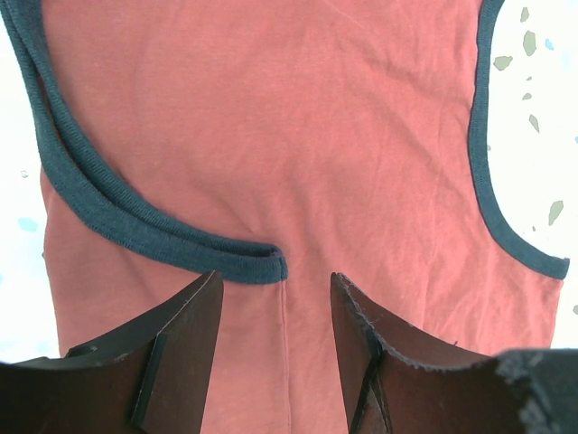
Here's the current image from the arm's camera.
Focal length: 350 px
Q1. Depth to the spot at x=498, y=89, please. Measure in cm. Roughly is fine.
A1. Somewhere near 26 cm.

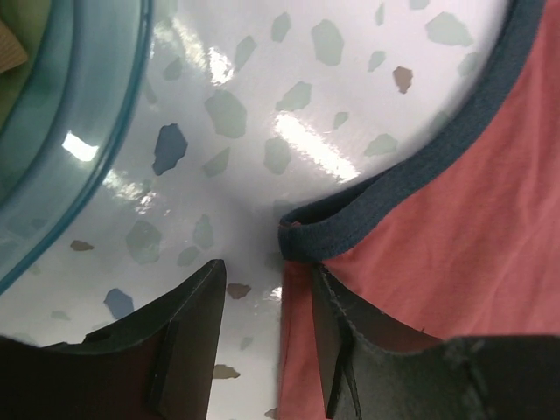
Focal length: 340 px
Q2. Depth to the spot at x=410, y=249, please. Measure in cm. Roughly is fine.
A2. Somewhere near 16 cm.

